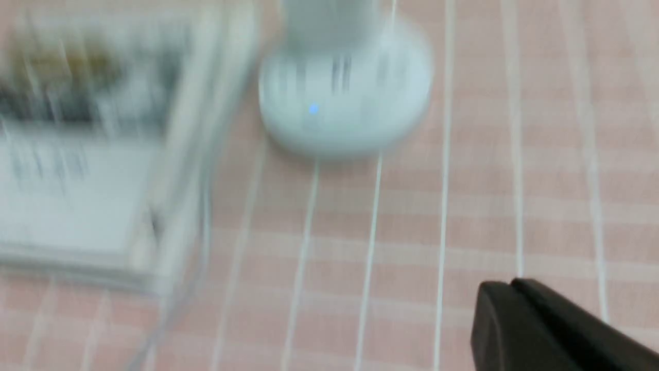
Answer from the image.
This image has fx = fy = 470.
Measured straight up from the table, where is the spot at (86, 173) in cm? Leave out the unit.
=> 3.3
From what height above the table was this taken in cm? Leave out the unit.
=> 30.6
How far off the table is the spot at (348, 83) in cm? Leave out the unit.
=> 2.6
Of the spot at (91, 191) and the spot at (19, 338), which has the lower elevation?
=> spot at (19, 338)
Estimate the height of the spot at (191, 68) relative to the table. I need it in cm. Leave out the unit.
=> 2.5
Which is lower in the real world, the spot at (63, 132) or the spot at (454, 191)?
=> spot at (454, 191)
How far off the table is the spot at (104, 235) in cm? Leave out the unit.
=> 3.5
